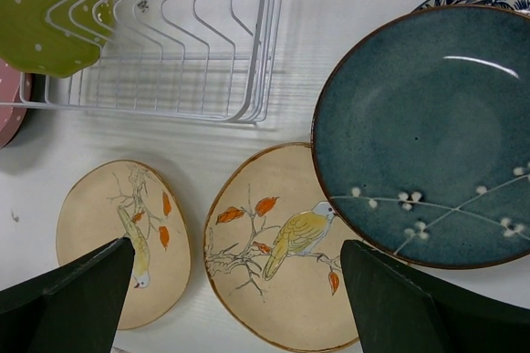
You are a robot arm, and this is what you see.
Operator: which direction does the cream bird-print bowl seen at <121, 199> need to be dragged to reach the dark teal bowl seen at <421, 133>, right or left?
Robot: right
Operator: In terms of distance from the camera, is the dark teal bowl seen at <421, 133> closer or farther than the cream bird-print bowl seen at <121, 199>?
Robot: closer
